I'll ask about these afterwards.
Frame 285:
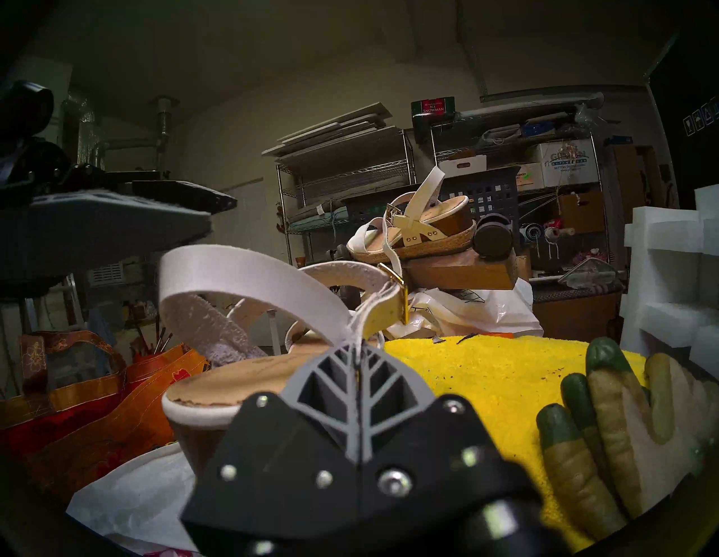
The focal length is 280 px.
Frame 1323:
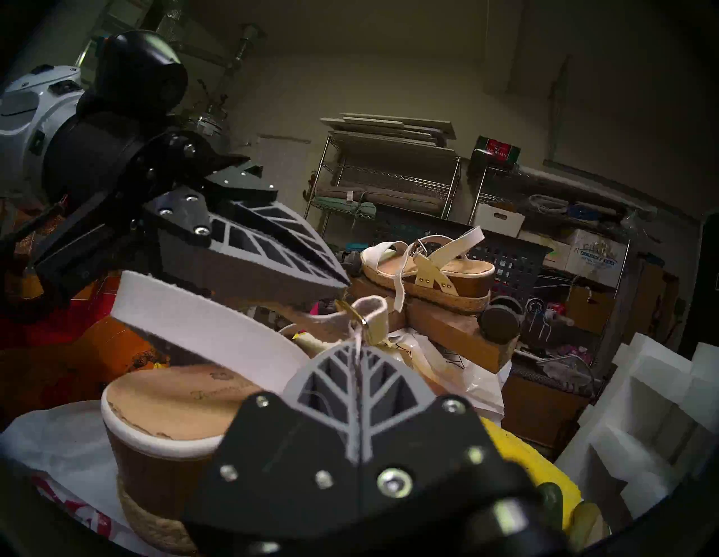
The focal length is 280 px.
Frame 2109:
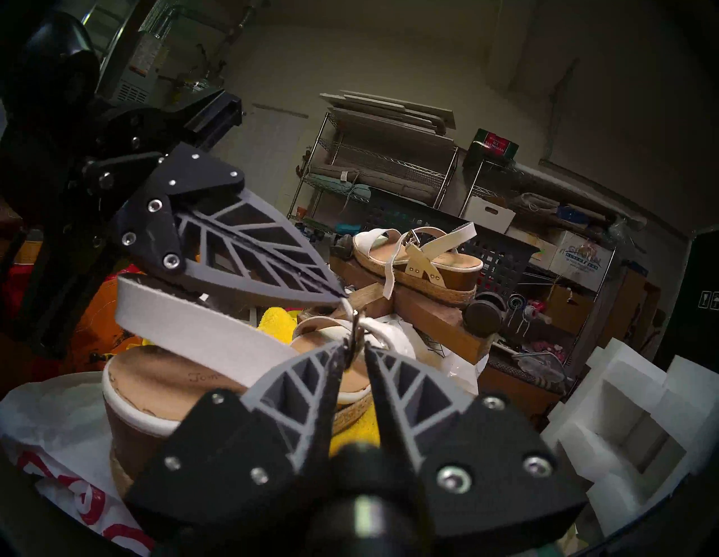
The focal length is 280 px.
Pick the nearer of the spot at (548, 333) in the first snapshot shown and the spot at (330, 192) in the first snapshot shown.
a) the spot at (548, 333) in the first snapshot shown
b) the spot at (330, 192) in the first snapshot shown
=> a) the spot at (548, 333) in the first snapshot shown
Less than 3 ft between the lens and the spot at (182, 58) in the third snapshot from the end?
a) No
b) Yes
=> a) No
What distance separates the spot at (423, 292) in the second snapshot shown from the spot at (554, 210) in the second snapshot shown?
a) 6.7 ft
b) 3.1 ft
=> a) 6.7 ft
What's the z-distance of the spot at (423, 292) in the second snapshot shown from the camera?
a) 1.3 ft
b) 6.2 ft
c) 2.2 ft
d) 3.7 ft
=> a) 1.3 ft
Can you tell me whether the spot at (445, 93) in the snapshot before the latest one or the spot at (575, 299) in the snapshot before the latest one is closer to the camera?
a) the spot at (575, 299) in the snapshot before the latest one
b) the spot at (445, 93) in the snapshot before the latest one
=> a) the spot at (575, 299) in the snapshot before the latest one
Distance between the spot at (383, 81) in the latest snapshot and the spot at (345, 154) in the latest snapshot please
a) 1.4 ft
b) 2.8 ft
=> b) 2.8 ft
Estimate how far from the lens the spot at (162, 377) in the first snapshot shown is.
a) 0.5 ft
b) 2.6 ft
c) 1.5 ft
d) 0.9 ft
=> d) 0.9 ft
